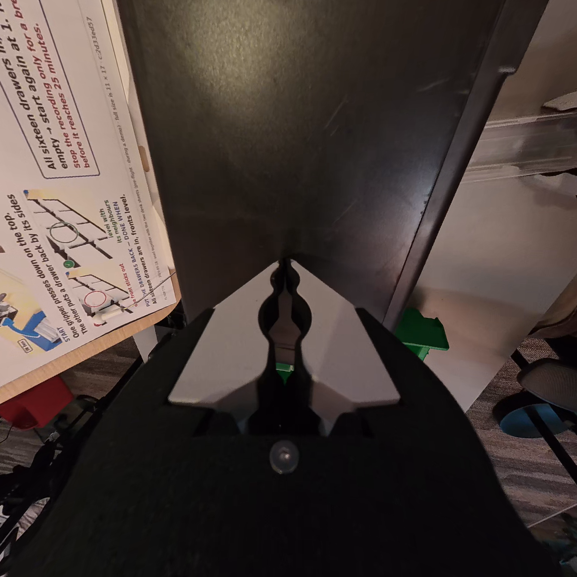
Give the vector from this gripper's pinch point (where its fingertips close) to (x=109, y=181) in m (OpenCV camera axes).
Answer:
(-0.146, -0.073, 0.045)

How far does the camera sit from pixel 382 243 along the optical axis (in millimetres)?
138

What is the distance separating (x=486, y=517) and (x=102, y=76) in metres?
0.284

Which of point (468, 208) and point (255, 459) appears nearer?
point (255, 459)

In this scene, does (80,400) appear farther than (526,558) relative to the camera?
Yes

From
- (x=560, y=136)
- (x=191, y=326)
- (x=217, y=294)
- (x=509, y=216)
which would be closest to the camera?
(x=191, y=326)

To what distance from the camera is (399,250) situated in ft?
0.453

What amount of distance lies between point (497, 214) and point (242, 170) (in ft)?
1.169

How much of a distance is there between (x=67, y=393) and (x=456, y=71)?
276.4cm

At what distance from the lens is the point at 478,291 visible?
0.380 m

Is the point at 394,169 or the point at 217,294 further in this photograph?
the point at 217,294

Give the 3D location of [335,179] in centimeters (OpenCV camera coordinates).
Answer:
(2.4, -5.5, 12.3)

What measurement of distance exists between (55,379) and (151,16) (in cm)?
257.4

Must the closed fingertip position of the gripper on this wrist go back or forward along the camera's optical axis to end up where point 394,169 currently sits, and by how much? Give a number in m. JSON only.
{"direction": "back", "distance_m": 0.035}

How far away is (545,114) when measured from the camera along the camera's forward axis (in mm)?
259

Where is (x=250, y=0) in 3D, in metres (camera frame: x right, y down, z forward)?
(-0.015, -0.111, 0.093)

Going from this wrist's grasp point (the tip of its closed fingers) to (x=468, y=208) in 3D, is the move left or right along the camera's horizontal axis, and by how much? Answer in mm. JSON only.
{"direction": "right", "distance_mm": 236}

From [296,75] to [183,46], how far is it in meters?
0.049

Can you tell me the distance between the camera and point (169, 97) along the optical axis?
114 mm

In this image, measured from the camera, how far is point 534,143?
273 mm

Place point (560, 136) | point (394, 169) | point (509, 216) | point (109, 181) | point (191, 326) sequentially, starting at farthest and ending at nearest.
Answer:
point (509, 216) → point (560, 136) → point (109, 181) → point (394, 169) → point (191, 326)

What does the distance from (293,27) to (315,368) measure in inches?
5.08

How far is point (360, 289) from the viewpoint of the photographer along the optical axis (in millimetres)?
155

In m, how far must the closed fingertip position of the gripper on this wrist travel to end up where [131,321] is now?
0.204

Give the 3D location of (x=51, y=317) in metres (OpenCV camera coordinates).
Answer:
(-0.199, 0.025, 0.203)

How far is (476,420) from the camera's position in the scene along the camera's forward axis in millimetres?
1584

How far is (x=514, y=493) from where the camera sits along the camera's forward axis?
2031 mm
